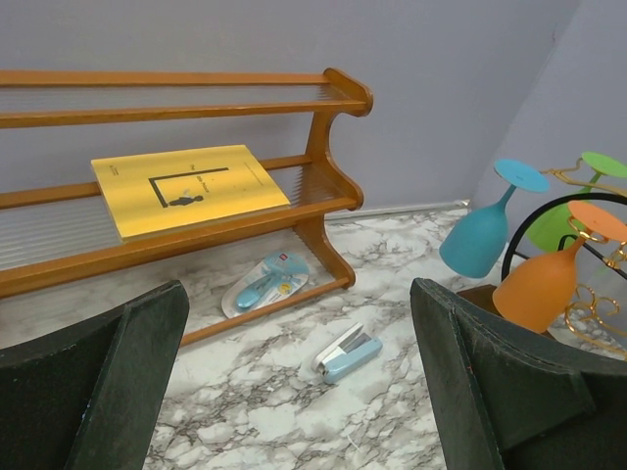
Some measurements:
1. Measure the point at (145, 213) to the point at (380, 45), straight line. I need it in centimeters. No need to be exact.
45 cm.
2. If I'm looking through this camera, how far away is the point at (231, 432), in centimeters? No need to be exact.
44 cm.
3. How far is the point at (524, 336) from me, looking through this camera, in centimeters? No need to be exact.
9 cm.
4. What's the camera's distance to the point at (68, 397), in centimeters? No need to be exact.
8 cm.
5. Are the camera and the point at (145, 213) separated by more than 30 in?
No.
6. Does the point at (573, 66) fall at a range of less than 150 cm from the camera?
Yes.
